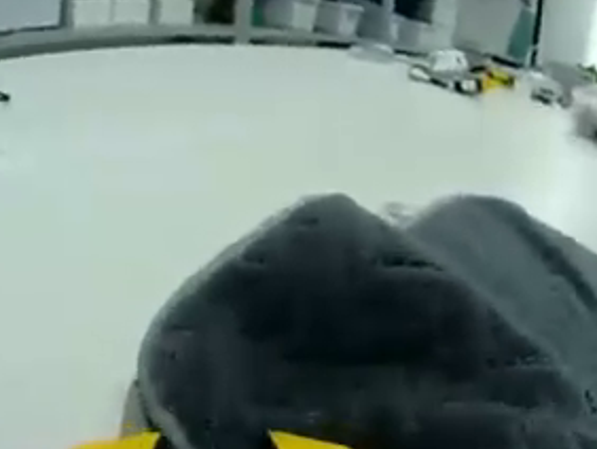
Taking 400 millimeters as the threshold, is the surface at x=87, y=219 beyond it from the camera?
No.
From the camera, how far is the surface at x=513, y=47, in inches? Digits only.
68.2
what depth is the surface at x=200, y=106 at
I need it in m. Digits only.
0.466
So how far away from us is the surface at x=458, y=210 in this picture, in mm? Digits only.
271
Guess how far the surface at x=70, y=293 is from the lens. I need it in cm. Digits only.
16.8
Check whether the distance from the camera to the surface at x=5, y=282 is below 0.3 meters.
Yes.
